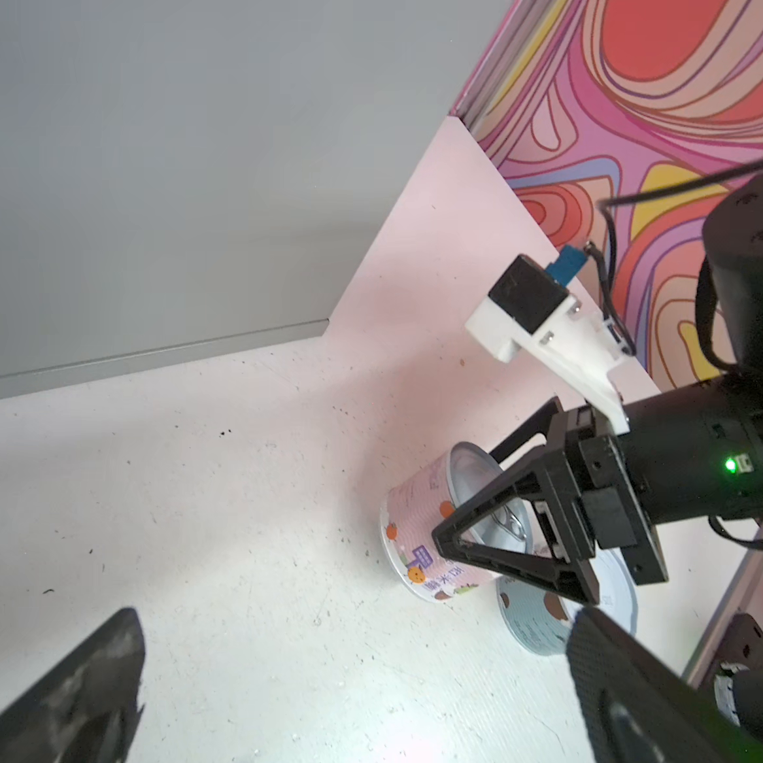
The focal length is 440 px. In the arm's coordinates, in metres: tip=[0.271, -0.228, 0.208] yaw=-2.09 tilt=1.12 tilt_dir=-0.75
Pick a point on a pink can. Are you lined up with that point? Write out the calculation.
Pink can: pixel (416, 537)
Going straight down, the gripper lands at: (202, 682)
Error right in the image ≈ 0.098 m
Error up in the image ≈ 0.065 m
Image right, in the arm's axes = (cos(yaw), sin(yaw)) = (cos(-2.09), sin(-2.09)) = (-0.496, -0.868)
Image up, in the arm's axes = (-sin(yaw), cos(yaw)) = (0.868, -0.496)
Move = error right · image right + error up · image up = 0.098 · (-0.496, -0.868) + 0.065 · (0.868, -0.496) = (0.008, -0.117) m
Goal = tip + move = (0.271, -0.228) + (0.008, -0.117) = (0.279, -0.345) m
Length of the move = √(0.008² + (-0.117)²) = 0.117 m
Lined up (within 0.02 m)? 0.117 ≥ 0.02, so no
